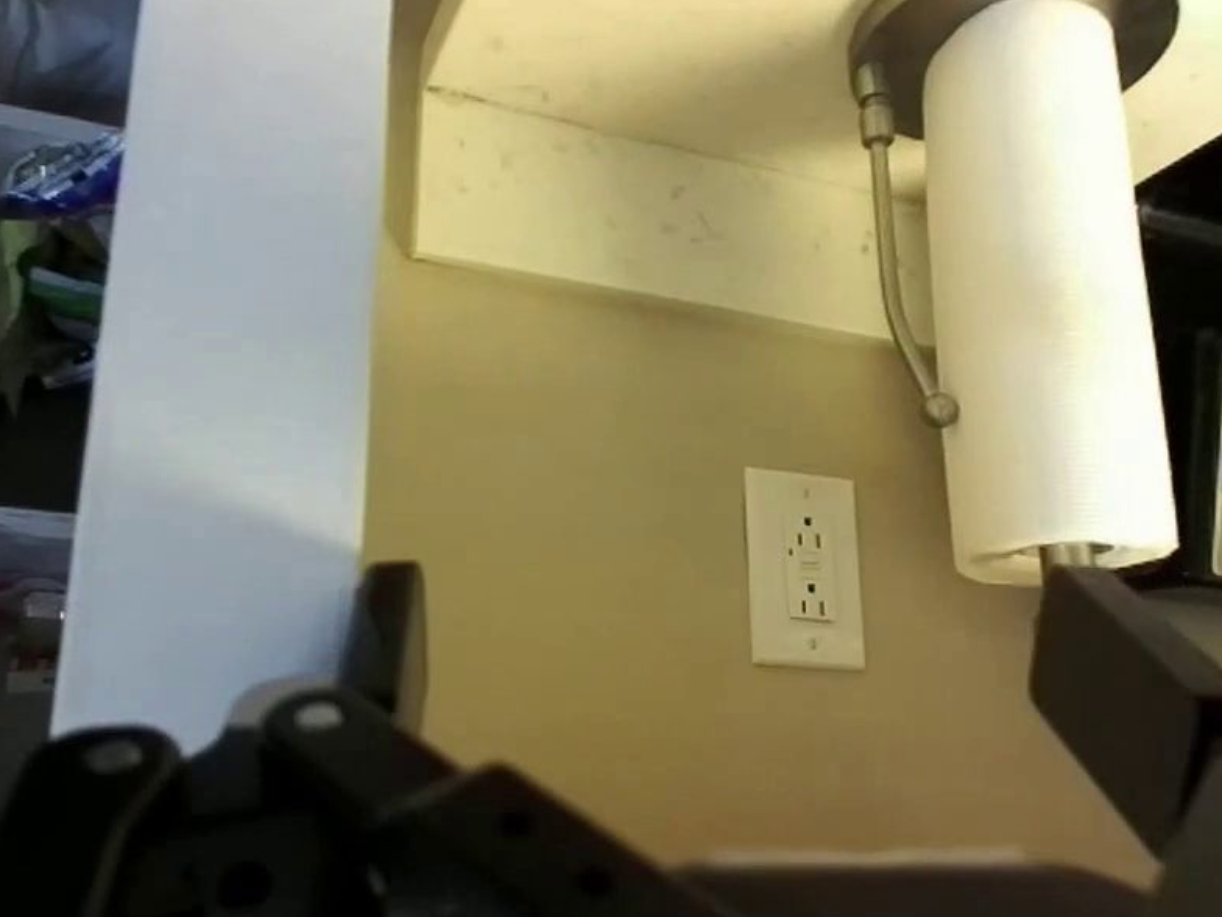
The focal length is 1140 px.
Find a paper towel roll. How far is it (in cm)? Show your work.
Position in the image: (1038, 272)
Endpoints: (998, 4), (1065, 541)
Apparent span = √((1065 − 998)² + (541 − 4)²) = 541 px
True span ≈ 29.1 cm
Distance from the camera = focal length × true span / apparent span = 1140 × 29.1 / 541 = 61.3 cm
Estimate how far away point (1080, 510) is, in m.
0.55
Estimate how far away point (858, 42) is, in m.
0.65
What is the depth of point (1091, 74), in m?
0.60
